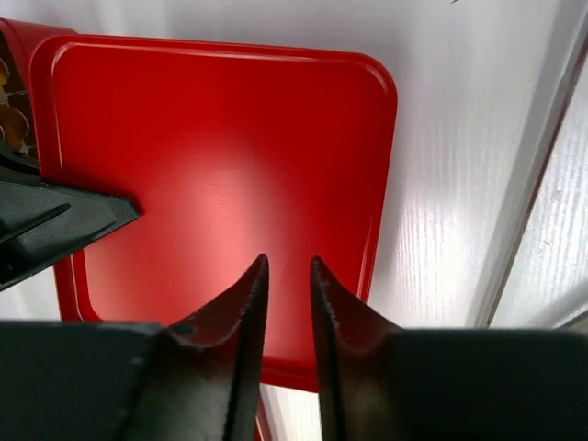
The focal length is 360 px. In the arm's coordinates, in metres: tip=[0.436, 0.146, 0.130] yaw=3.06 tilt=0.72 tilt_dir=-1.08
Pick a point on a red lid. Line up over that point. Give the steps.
Red lid: pixel (248, 151)
Where the gripper would land: (327, 232)
Error right in the image ≈ -0.041 m
Error up in the image ≈ 0.041 m
Image right, in the arm's axes = (cos(yaw), sin(yaw)) = (cos(3.06), sin(3.06)) = (-0.997, 0.082)
Image up, in the arm's axes = (-sin(yaw), cos(yaw)) = (-0.082, -0.997)
Move = error right × image right + error up × image up = -0.041 × (-0.997, 0.082) + 0.041 × (-0.082, -0.997) = (0.038, -0.044) m
Target = tip + move = (0.436, 0.146) + (0.038, -0.044) = (0.474, 0.102) m
Distance to move = √(0.038² + (-0.044)²) = 0.058 m
Lined up to begin with (within 0.02 m)? 0.058 ≥ 0.02, so no
